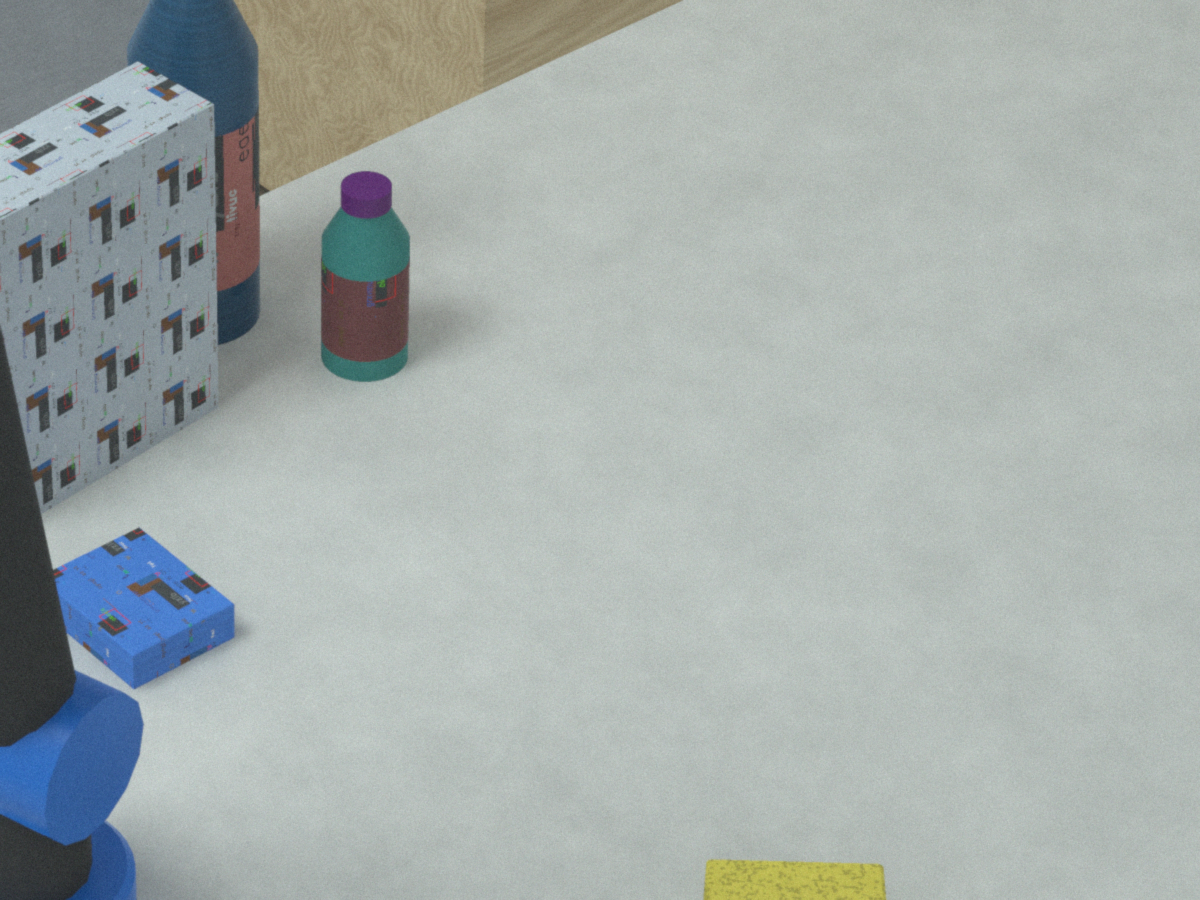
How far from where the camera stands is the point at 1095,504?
8.220 feet

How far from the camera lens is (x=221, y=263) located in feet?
8.382

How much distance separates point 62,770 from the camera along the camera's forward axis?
6.827ft

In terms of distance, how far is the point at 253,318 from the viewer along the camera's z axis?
2.603 metres

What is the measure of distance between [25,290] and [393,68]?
4.246 ft

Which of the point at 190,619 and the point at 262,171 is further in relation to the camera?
the point at 262,171

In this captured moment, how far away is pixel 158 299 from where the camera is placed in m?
2.451

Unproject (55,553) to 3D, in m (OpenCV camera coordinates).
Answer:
(-0.306, 0.058, 2.430)

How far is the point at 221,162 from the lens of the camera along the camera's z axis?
2511mm

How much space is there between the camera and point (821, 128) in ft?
9.195

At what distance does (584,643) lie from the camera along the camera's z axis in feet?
7.837

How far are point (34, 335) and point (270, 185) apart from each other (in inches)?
57.93

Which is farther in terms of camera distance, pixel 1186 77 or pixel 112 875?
pixel 1186 77

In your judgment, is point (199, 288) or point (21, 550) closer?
point (21, 550)

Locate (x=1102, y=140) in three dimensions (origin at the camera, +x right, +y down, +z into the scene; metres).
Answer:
(0.326, -0.201, 2.805)

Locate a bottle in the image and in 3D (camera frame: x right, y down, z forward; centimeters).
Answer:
(365, 283), at (-13.7, -9.7, 252.3)

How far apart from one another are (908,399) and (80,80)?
5.186ft

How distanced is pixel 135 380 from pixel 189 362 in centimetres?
4.4
